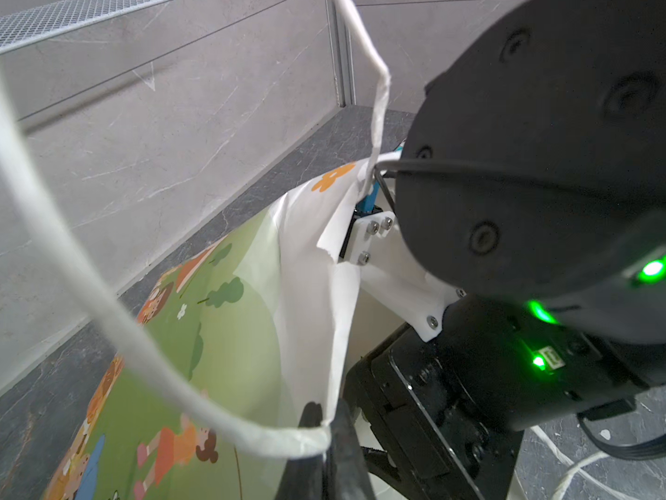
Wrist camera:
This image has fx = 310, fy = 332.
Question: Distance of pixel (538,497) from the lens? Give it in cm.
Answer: 25 cm

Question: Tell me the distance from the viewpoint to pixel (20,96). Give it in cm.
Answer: 33 cm

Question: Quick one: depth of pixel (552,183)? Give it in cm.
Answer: 6 cm

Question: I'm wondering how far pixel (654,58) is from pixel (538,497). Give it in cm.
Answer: 31 cm

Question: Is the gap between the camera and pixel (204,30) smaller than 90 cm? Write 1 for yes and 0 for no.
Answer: 1

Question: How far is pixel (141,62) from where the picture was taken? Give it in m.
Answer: 0.41 m

